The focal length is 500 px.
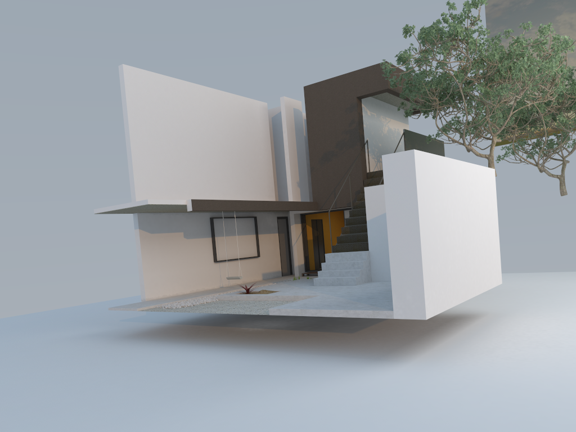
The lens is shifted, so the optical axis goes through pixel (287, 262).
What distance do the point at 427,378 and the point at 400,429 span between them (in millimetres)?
1688

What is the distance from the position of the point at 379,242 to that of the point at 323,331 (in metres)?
2.81

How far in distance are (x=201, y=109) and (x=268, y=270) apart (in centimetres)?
538

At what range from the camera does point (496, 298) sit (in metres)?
12.5

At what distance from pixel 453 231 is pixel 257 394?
4103 mm

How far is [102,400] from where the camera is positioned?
6557 millimetres

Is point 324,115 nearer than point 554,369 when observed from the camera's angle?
No

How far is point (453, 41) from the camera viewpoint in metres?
10.5

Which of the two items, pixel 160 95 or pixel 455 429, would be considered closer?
pixel 455 429

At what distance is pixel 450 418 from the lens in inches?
195

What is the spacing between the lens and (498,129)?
12.0m

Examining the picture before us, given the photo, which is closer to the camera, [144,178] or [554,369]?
[554,369]

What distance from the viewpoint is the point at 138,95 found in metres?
12.4

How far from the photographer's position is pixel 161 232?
12.8 meters

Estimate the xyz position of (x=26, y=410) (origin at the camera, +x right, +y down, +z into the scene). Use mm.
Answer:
(-3361, 1903, 6388)

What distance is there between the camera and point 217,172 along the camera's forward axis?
14.5 metres

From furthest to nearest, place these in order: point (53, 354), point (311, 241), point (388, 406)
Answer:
point (311, 241), point (53, 354), point (388, 406)

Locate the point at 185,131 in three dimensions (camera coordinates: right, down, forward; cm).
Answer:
(-279, -359, 1359)

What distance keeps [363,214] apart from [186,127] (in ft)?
17.6

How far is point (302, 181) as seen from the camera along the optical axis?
54.2 feet

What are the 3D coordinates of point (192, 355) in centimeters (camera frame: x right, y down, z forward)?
(-171, 165, 883)

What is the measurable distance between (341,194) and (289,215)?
2.23 meters

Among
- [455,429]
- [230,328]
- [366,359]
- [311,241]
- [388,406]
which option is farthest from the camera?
[311,241]
